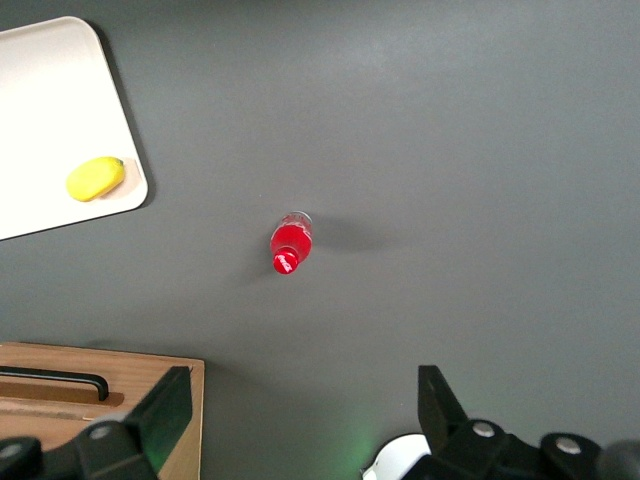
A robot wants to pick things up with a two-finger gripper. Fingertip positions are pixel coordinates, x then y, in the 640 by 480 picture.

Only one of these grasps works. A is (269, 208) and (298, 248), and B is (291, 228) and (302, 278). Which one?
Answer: B

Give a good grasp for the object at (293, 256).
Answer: [[269, 278], [313, 239]]

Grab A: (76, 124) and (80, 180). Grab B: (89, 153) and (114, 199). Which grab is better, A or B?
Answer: B

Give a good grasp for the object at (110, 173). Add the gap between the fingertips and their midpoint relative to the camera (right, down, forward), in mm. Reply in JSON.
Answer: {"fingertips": [[87, 157], [115, 197]], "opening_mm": 67, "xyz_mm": [-325, -92, 559]}

